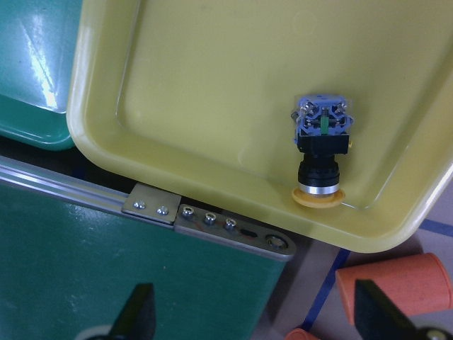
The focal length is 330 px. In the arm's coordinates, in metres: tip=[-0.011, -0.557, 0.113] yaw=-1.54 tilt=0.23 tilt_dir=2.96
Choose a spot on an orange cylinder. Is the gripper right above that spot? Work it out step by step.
Orange cylinder: pixel (415, 282)
Spot straight below the gripper: (249, 219)
Gap right in the picture: about 0.132 m
Gap up in the picture: about -0.068 m
Picture right, in the arm's axes = (cos(yaw), sin(yaw)) = (cos(-1.54), sin(-1.54)) = (0.031, -1.000)
Picture up, in the arm's axes = (-sin(yaw), cos(yaw)) = (1.000, 0.031)
Move = gap right * picture right + gap up * picture up = 0.132 * (0.031, -1.000) + (-0.068) * (1.000, 0.031) = (-0.064, -0.134) m
New position = tip + move = (-0.011, -0.557) + (-0.064, -0.134) = (-0.075, -0.691) m
Distance to move = sqrt((-0.064)^2 + (-0.134)^2) = 0.148 m
Lined up (within 0.02 m)? 0.148 >= 0.02, so no
